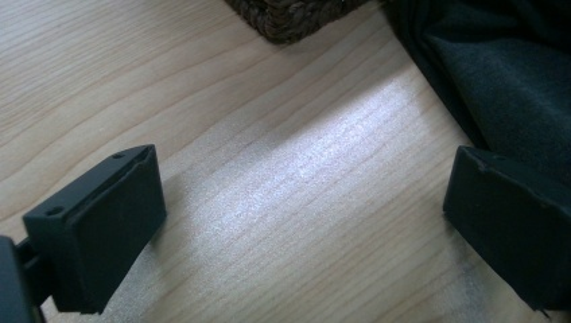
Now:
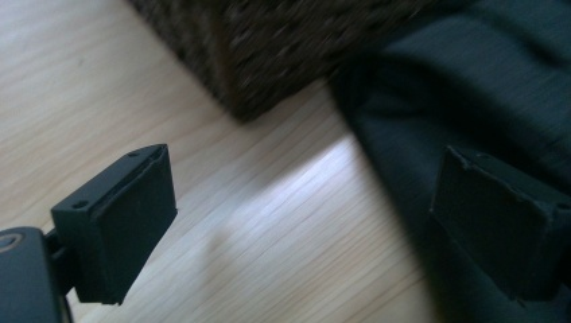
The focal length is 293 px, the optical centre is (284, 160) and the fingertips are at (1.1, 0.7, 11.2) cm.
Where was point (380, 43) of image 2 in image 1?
out of view
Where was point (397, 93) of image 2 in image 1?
[484, 6]
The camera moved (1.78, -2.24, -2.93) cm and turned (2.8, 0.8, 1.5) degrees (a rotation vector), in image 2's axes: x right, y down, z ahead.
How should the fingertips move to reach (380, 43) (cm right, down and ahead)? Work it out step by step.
In image 1: out of view, so can't triangulate
Depth by eye ≈ 14.4 cm
Right of the camera = (x - centre x) * depth / focal length = (380 - 284) * 14.4 / 293 = 4.7 cm
Down from the camera = (y - centre y) * depth / focal length = (43 - 160) * 14.4 / 293 = -5.8 cm
From the fingertips = (right, down, depth) - fingertips = (4.7, -5.8, 14.4) - (1.1, 0.7, 11.2) = (3.6, -6.5, 3.2) cm
If I closed now, would that point be between the fingertips? no
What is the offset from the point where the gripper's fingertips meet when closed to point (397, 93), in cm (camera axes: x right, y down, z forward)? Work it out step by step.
In image 1: (484, 6)
Lens distortion: small
Corrected for the turn = (484, 6) rotated by (-2.8, -0.8, -1.5) degrees = (470, 20)
Disparity in x = 470 - 397 = 73 px
Pixels from centre = 470 - 284 = 186 px
Depth = (focal length * move right - pixels from centre * move ahead) / disparity = (293 * 1.78 - 186 * (-2.93)) / 73 = (521.54 - (-544.98)) / 73 = 1066.52 / 73 = 14.6 cm
Right of the camera = (x - centre x) * depth / focal length = (397 - 284) * 14.6 / 293 = 5.6 cm
Down from the camera = (y - centre y) * depth / focal length = (93 - 160) * 14.6 / 293 = -3.3 cm
From the fingertips = (right, down, depth) - fingertips = (5.6, -3.3, 14.6) - (1.1, 0.7, 11.2) = (4.5, -4.0, 3.4) cm
If I closed now, would that point be between the fingertips? no
